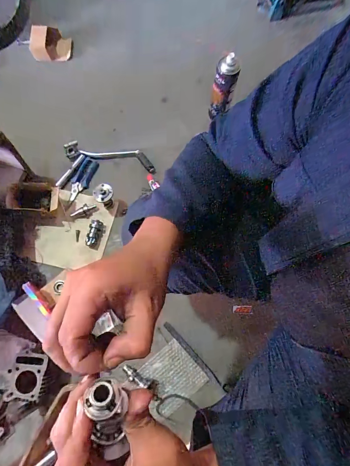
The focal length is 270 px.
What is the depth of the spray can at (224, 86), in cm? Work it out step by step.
Edge pixels: (229, 52), (212, 120)
Actual size parallel to the image plane ≈ 20.7 cm
Size in the image = √((229 − 212)² + (120 − 52)²) = 70 px
Distance from the camera = focal length × actual size ÷ size in the image = 270 × 20.7 ÷ 70 = 79.8 cm
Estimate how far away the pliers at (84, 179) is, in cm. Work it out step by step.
Edge pixels: (92, 159), (70, 202)
Actual size parallel to the image plane ≈ 15.1 cm
Size in the image = √((92 − 70)² + (202 − 159)²) = 48 px
Distance from the camera = focal length × actual size ÷ size in the image = 270 × 15.1 ÷ 48 = 84.9 cm
